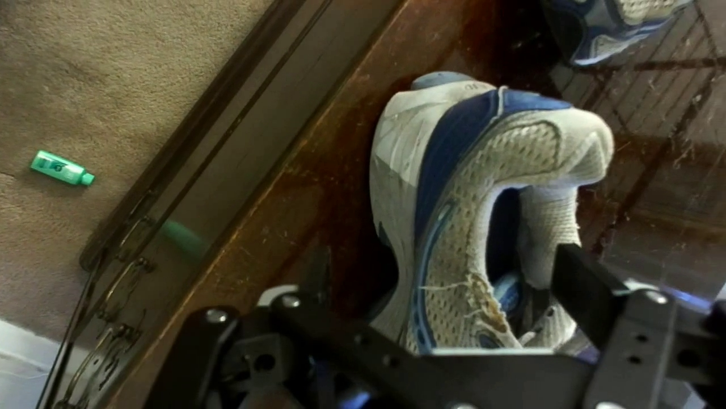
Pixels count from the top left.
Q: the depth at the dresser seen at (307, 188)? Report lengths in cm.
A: 22.1 cm
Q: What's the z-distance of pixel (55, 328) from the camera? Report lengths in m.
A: 0.877 m
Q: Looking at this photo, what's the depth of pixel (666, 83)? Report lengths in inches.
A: 13.0 in
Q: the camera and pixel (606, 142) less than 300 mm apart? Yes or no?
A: Yes
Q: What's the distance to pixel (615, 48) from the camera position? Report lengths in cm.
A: 22.6 cm
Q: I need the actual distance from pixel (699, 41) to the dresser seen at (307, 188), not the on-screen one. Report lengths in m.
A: 0.344 m
